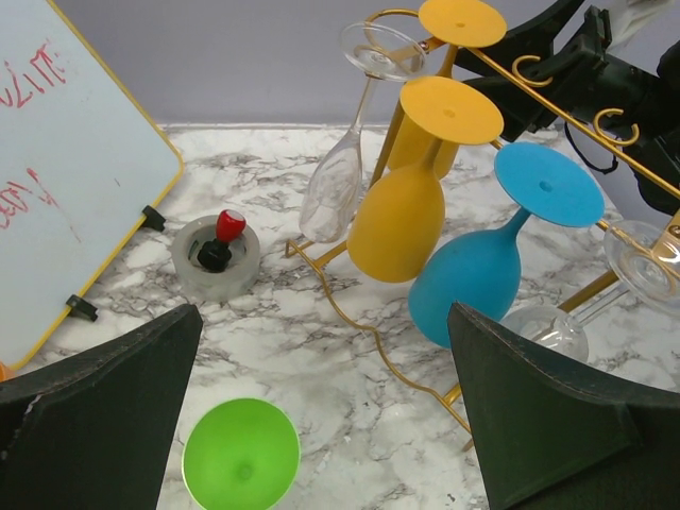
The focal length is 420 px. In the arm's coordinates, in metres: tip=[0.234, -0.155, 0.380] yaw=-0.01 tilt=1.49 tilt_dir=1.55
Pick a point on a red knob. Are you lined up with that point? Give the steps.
Red knob: at (230, 225)
Going straight down, the gripper lands at: (276, 451)
Gap right in the image ≈ -0.080 m
Gap up in the image ≈ 0.264 m
Image right, in the arm's axes = (cos(yaw), sin(yaw)) = (cos(-0.01), sin(-0.01)) = (1.000, -0.010)
Image up, in the arm's axes = (-sin(yaw), cos(yaw)) = (0.010, 1.000)
Move = gap right × image right + gap up × image up = -0.080 × (1.000, -0.010) + 0.264 × (0.010, 1.000) = (-0.077, 0.265) m
Goal = tip + move = (0.234, -0.155) + (-0.077, 0.265) = (0.157, 0.110) m
Length of the move = √((-0.077)² + 0.265²) = 0.276 m
Lined up (within 0.02 m)? 0.276 ≥ 0.02, so no
